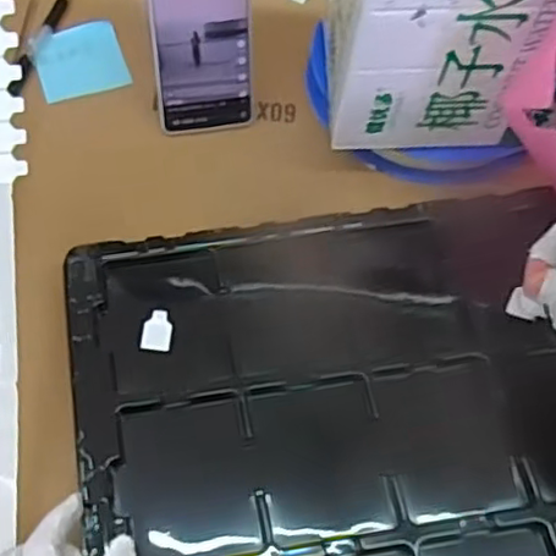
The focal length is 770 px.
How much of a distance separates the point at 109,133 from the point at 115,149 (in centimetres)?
1.8

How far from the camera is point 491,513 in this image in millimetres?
483

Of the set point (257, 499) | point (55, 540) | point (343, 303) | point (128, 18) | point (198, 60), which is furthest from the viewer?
point (128, 18)

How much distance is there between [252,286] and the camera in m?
0.539

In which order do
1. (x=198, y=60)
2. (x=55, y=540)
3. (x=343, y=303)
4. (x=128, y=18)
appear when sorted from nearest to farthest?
(x=55, y=540) < (x=343, y=303) < (x=198, y=60) < (x=128, y=18)

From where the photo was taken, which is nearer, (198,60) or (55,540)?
(55,540)

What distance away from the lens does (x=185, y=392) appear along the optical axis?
0.507 meters

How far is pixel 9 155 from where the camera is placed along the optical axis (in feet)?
1.568

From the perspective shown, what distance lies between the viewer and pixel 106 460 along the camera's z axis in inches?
18.38

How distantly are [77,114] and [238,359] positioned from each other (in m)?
0.263

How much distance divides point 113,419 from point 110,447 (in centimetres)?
1.7

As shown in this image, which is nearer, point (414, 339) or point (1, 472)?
point (1, 472)

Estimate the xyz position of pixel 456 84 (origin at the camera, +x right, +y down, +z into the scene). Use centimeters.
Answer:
(12.2, -13.4, 53.9)

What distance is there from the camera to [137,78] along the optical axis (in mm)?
649

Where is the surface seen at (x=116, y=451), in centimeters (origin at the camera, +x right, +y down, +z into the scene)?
(-10.0, 10.7, 47.4)

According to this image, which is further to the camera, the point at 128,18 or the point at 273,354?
the point at 128,18

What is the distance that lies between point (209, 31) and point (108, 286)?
0.220m

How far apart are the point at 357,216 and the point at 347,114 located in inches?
2.93

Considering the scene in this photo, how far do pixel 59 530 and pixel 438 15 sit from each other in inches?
14.94

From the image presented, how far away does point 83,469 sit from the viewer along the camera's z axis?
469 mm

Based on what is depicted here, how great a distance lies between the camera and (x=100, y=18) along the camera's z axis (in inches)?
26.58

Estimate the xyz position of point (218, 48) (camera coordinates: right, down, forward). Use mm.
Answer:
(-48, -182, 601)

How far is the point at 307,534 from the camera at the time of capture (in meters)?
0.471
